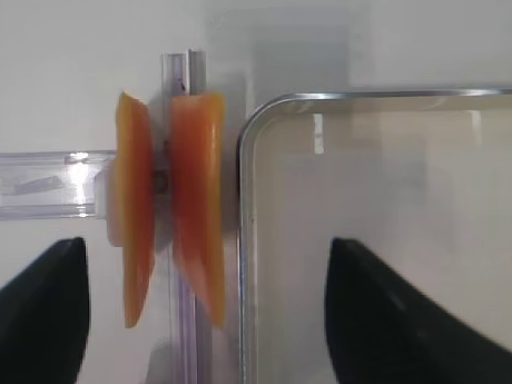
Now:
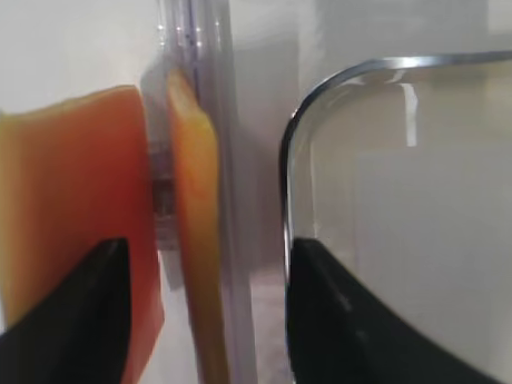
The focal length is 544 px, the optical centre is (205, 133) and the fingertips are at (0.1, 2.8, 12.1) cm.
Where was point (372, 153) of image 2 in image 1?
[292, 157]
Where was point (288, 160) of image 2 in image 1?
[240, 155]
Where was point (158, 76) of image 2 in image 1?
[158, 105]
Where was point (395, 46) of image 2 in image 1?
[304, 90]
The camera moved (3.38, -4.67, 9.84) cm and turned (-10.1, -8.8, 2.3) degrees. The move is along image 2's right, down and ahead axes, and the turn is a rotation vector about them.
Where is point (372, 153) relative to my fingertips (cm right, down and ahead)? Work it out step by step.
Match in image 1: (292, 157)
Lens distortion: small
With the camera's turn undone = (292, 157) rotated by (10.1, 8.8, -2.3) degrees = (381, 54)
Shift in y = 54 − 153 = -99 px
Pixels from centre = 54 − 133 = -79 px
Depth = (focal length × move down − pixels from centre × move ahead) / shift = (544 × (-4.67) − (-79) × 9.84) / (-99) = (-2540.48 − (-777.36)) / (-99) = -1763.12 / (-99) = 17.8 cm
Right of the camera = (x − centre x) × depth / focal length = (372 − 205) × 17.8 / 544 = 5.5 cm
Down from the camera = (y − centre y) × depth / focal length = (153 − 133) × 17.8 / 544 = 0.7 cm
Offset = (right, down, depth) − fingertips = (5.5, 0.7, 17.8) − (0.1, 2.8, 12.1) = (5.4, -2.1, 5.7) cm
Between the fingers? no
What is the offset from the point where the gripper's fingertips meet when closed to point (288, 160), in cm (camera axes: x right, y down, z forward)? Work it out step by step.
Match in image 1: (240, 155)
Lens distortion: small
With the camera's turn undone = (240, 155) rotated by (10.1, 8.8, -2.3) degrees = (325, 55)
Shift in y = 55 − 160 = -105 px
Pixels from centre = 55 − 133 = -78 px
Depth = (focal length × move down − pixels from centre × move ahead) / shift = (544 × (-4.67) − (-78) × 9.84) / (-105) = (-2540.48 − (-767.52)) / (-105) = -1772.96 / (-105) = 16.9 cm
Right of the camera = (x − centre x) × depth / focal length = (288 − 205) × 16.9 / 544 = 2.6 cm
Down from the camera = (y − centre y) × depth / focal length = (160 − 133) × 16.9 / 544 = 0.8 cm
Offset = (right, down, depth) − fingertips = (2.6, 0.8, 16.9) − (0.1, 2.8, 12.1) = (2.5, -2.0, 4.8) cm
Between the fingers? no
